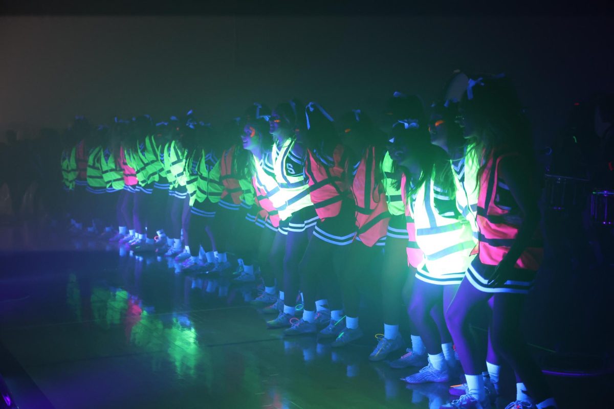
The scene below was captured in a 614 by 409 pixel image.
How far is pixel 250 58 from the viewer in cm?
1090

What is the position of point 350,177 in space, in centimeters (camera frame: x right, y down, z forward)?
(37, -23, 573)

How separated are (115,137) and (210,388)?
782cm

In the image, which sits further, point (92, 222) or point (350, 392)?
point (92, 222)

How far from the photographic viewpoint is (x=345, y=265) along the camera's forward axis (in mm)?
5664

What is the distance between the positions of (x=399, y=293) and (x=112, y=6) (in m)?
9.03

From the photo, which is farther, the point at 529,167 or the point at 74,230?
the point at 74,230

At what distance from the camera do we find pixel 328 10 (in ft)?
28.5

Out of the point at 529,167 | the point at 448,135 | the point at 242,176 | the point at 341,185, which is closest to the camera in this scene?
the point at 529,167

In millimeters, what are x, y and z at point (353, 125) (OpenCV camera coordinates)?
(390, -659, 5648)

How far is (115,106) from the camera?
13297mm

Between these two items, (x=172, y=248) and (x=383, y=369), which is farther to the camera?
(x=172, y=248)

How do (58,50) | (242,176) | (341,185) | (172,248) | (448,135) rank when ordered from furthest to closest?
(58,50) > (172,248) > (242,176) > (341,185) > (448,135)

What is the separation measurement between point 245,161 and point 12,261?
15.1 ft

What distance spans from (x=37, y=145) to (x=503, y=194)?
1266 cm

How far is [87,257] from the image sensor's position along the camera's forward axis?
1048 cm

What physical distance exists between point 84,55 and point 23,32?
115cm

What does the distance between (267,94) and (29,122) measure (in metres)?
5.82

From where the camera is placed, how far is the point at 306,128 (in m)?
5.71

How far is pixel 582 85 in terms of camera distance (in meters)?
7.11

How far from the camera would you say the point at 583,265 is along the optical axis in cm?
904

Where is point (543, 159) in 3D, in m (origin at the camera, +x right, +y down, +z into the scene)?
(2.80, -0.53, 8.02)

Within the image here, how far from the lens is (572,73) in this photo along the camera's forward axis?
7.09 m
